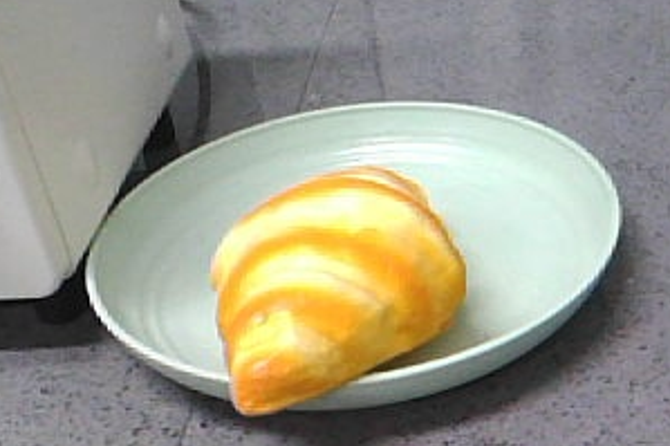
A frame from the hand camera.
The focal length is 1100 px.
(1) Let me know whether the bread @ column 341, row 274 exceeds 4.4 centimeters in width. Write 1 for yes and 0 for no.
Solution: 1
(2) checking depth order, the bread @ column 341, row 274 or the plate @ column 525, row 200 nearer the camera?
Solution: the bread
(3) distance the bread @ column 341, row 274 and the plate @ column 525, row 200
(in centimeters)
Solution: 13.9 centimeters
